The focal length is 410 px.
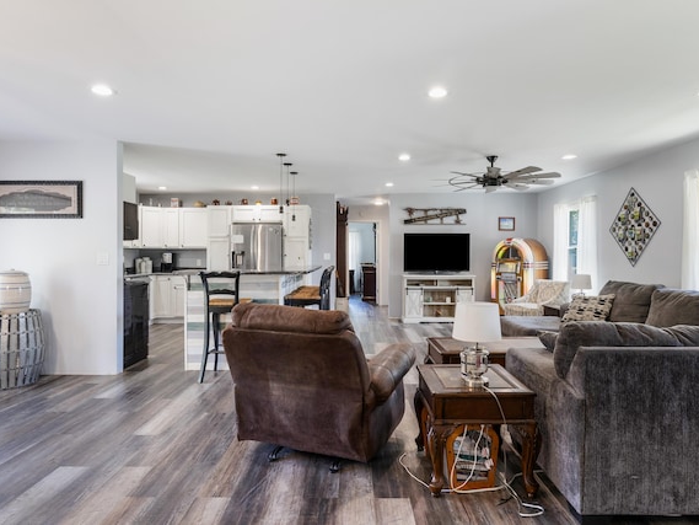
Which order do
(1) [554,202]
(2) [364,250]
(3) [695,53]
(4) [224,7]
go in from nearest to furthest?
(4) [224,7] → (3) [695,53] → (1) [554,202] → (2) [364,250]

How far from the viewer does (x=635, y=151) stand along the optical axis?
461 cm

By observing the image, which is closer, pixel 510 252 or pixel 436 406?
pixel 436 406

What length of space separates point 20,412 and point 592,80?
4913 mm

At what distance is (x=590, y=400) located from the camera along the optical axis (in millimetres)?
1825

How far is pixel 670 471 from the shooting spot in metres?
1.85

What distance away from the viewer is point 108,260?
414 cm

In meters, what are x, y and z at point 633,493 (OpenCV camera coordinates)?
(1.29, 1.05, 1.85)

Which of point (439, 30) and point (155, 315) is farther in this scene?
point (155, 315)

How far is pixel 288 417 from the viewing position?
2.39 m

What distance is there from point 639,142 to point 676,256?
1.30 meters

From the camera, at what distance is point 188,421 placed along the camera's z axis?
10.2 feet

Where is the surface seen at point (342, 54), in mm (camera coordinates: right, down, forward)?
(-44, -1208, 2363)

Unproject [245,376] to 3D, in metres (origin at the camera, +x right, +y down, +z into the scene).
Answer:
(-0.63, 0.69, 2.45)

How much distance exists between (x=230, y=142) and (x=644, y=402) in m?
3.98

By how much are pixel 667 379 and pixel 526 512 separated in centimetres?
92

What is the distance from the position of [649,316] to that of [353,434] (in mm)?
3274

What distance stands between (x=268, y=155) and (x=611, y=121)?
349cm

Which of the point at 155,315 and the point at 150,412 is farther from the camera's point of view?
the point at 155,315

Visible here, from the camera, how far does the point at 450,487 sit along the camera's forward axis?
2.20 m

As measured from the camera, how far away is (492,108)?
3283mm

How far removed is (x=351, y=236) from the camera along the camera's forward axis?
12711 mm

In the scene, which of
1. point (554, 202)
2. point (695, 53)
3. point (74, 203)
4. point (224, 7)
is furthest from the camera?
point (554, 202)
